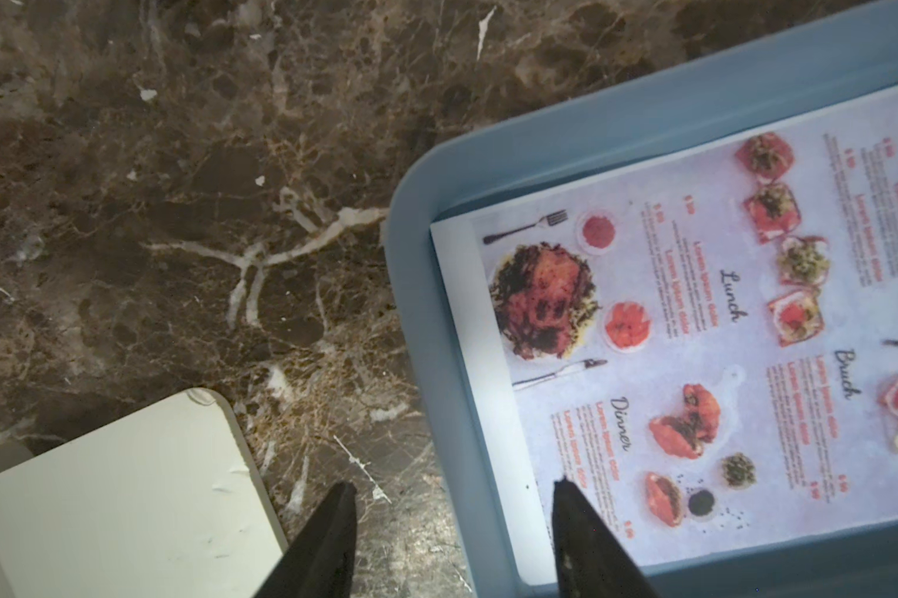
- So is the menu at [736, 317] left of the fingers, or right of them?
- Right
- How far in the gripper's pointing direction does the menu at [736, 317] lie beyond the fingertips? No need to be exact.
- 2 in
